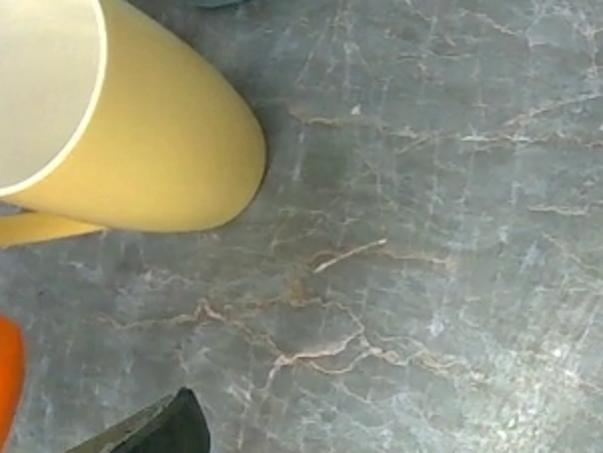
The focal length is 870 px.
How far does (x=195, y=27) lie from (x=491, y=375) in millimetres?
215

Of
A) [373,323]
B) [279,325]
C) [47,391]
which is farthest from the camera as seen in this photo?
[47,391]

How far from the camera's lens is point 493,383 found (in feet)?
0.980

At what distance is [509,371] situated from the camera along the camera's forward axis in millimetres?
297

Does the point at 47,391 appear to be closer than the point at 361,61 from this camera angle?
No

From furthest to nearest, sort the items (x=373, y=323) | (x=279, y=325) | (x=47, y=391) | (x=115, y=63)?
(x=47, y=391)
(x=279, y=325)
(x=373, y=323)
(x=115, y=63)

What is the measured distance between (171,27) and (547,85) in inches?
7.37

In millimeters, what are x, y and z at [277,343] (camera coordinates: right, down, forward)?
(-9, 48, 354)

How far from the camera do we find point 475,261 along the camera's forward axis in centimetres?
31.3

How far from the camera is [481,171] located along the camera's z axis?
0.320 meters

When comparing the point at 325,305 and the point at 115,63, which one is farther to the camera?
the point at 325,305

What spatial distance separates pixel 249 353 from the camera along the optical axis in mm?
361

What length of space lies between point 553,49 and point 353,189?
9.4 cm

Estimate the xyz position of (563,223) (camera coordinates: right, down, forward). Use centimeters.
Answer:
(9.3, -0.1, 29.7)

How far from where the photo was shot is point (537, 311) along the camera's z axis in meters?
0.296

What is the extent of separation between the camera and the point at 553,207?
0.300 m

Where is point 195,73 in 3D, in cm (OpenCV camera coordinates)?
(-3.7, -5.5, 33.5)

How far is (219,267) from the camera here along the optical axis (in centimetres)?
37.8

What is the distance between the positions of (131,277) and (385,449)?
149 millimetres

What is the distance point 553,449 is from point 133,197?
6.73 inches

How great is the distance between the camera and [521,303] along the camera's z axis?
0.983 feet

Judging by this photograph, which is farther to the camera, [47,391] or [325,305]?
[47,391]

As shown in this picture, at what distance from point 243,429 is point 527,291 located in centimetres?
13.1
